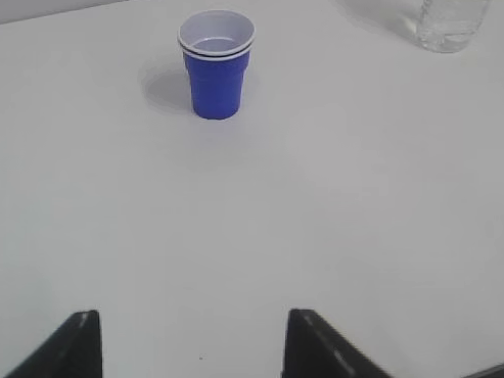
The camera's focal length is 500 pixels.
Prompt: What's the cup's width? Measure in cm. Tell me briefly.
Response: The width across the cup works out to 5.9 cm.

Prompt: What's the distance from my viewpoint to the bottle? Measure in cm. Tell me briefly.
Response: Along the camera's viewing axis, the bottle is 53.8 cm out.

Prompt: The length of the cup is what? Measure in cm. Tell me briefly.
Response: The length of the cup is about 10.4 cm.

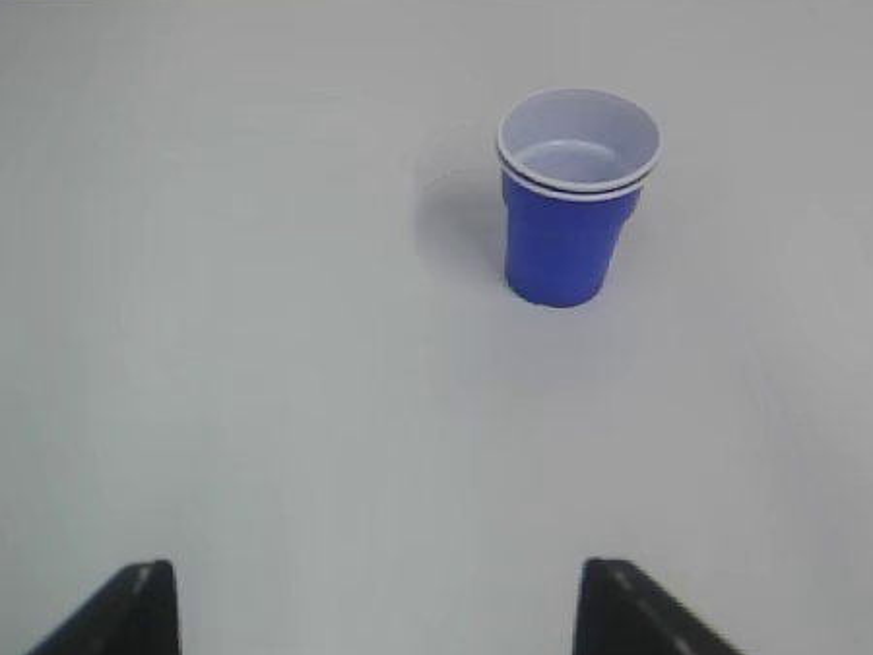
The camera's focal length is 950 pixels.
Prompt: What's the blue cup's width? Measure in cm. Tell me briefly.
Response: The width across the blue cup works out to 5.7 cm.

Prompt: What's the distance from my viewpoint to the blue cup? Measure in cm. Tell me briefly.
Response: Along the camera's viewing axis, the blue cup is 45.9 cm out.

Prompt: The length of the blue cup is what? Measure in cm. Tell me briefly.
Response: The length of the blue cup is about 10.1 cm.

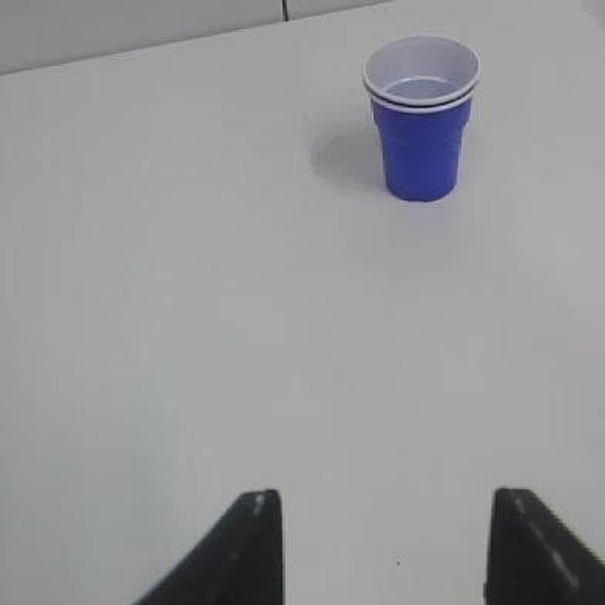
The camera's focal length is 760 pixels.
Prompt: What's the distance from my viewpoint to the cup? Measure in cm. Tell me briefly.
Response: Along the camera's viewing axis, the cup is 50.6 cm out.

